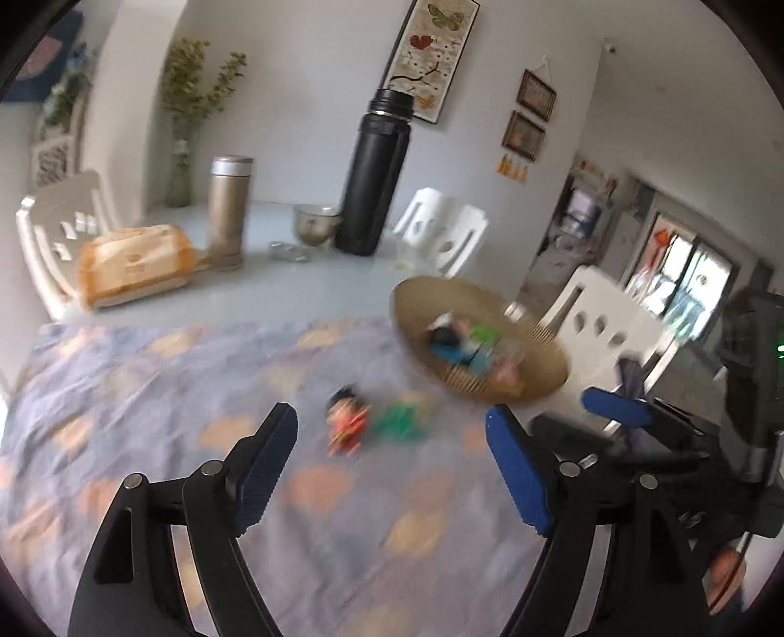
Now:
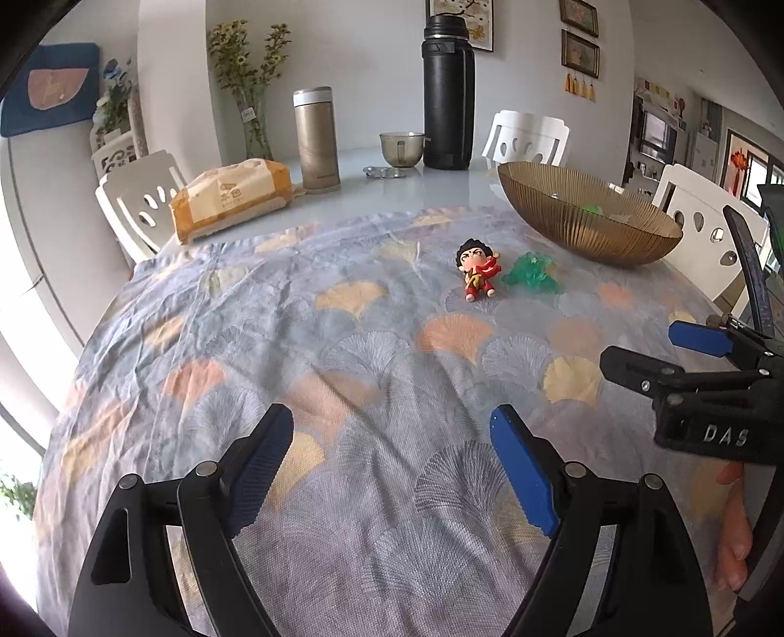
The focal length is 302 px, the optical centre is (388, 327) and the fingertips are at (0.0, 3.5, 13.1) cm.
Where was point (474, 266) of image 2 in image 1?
[340, 424]
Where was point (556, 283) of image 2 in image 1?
[422, 432]
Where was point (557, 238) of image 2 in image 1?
[436, 372]
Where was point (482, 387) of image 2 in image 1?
[333, 543]
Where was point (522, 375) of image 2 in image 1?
[369, 532]
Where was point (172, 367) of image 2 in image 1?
[82, 483]
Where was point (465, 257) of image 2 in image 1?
[332, 414]
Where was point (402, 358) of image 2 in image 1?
[270, 511]
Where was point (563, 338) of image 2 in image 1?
[416, 493]
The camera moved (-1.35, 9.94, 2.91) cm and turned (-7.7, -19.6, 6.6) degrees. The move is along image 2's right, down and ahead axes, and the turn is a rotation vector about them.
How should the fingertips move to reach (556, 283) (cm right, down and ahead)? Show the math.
In image 1: (422, 432)
Lens distortion: too large to triangulate
Estimated depth ≈ 25.1 cm
Right of the camera ≈ 15.9 cm
Down from the camera ≈ -4.1 cm
From the fingertips = (right, down, depth) − fingertips = (15.9, -4.1, 25.1) − (0.0, 3.5, 13.1) = (15.9, -7.6, 12.0) cm
Would the fingertips close on that exact spot? no
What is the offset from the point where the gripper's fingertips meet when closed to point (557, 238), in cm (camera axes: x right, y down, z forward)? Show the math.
In image 1: (436, 372)
Lens distortion: too large to triangulate
Estimated depth ≈ 27.9 cm
Right of the camera ≈ 18.2 cm
Down from the camera ≈ -9.7 cm
From the fingertips = (right, down, depth) − fingertips = (18.2, -9.7, 27.9) − (0.0, 3.5, 13.1) = (18.2, -13.2, 14.8) cm
Would the fingertips close on that exact spot? no
